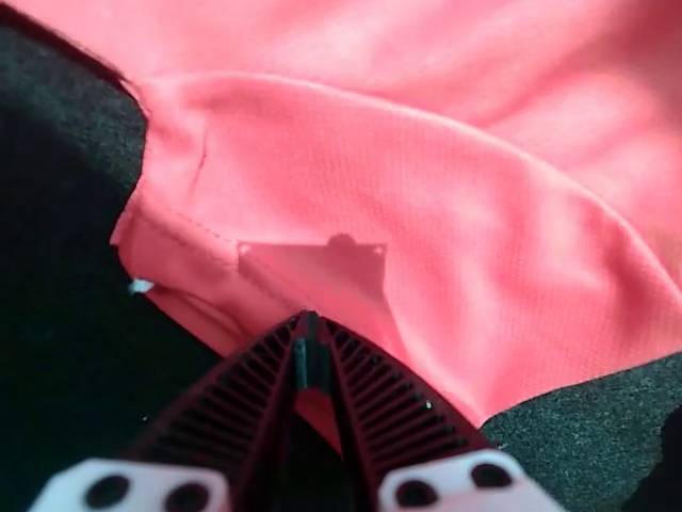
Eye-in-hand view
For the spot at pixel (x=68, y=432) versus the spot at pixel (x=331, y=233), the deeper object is the spot at pixel (x=68, y=432).
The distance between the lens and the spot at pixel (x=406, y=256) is fourteen centimetres.
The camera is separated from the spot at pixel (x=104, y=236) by fourteen centimetres.
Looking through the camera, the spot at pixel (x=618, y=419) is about sixteen centimetres away.
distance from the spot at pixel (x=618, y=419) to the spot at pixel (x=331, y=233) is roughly twelve centimetres
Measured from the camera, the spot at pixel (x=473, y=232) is fourteen centimetres away.
